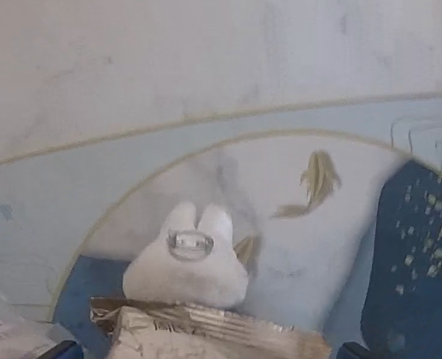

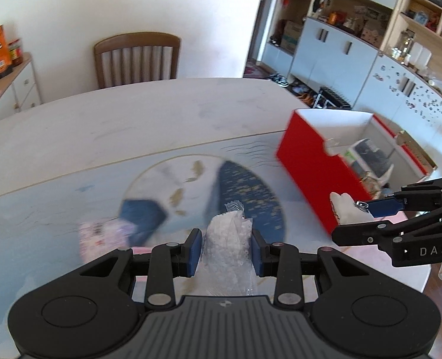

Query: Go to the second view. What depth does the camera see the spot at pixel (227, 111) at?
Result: 20.2 inches
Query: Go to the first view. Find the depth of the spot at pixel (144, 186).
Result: 9.4 inches
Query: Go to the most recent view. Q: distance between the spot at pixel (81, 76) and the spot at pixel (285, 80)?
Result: 92.9 inches
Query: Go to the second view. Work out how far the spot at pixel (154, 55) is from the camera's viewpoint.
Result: 39.3 inches
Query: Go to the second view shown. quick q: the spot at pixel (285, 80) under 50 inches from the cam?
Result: nope
